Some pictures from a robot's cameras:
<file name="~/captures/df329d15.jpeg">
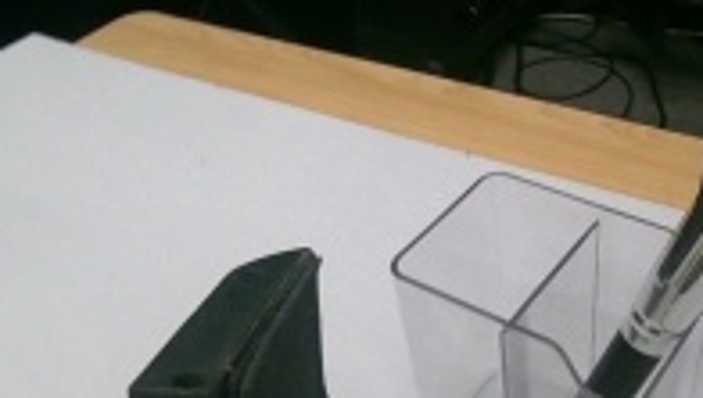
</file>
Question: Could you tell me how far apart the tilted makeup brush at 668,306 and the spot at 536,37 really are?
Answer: 189 centimetres.

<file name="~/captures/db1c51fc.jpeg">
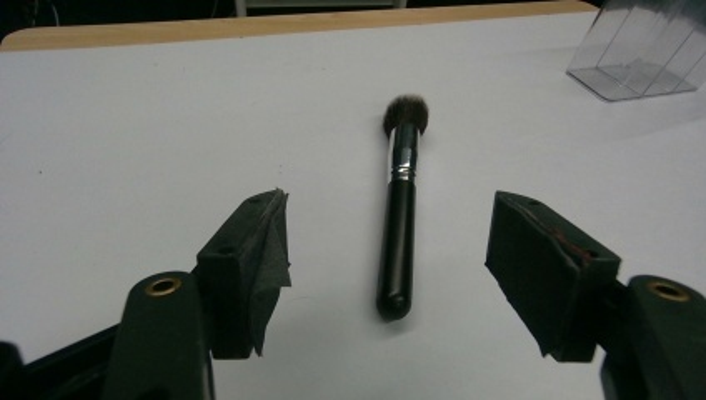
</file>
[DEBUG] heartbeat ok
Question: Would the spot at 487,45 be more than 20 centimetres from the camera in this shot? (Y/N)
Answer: Y.

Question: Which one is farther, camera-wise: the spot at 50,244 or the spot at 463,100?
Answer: The spot at 463,100.

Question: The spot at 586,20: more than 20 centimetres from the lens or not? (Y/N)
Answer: Y.

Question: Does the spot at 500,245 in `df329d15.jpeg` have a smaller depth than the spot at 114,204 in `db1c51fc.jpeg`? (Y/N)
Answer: N.

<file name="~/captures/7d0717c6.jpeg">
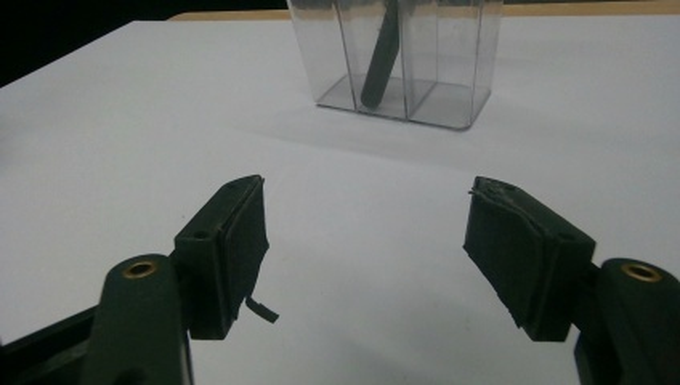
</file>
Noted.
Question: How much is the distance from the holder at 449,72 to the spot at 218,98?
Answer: 22 centimetres.

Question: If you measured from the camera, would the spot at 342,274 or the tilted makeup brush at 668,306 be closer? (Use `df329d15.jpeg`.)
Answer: The tilted makeup brush at 668,306.

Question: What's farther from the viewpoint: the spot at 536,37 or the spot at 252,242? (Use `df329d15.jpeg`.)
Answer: The spot at 536,37.

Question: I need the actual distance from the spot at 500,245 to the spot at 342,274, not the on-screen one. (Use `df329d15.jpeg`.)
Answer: 13 centimetres.

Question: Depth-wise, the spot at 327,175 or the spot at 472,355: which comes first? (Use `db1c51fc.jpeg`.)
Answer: The spot at 472,355.

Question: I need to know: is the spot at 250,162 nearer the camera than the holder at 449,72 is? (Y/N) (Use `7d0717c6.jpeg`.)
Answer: N.

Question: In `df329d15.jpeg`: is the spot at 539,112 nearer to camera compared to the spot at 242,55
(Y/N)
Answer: Y.

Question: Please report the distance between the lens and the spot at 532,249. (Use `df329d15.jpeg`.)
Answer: 27 centimetres.

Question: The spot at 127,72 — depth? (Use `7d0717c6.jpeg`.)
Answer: 43 centimetres.

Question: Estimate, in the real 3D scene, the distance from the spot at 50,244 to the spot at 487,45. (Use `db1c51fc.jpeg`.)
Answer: 41 centimetres.

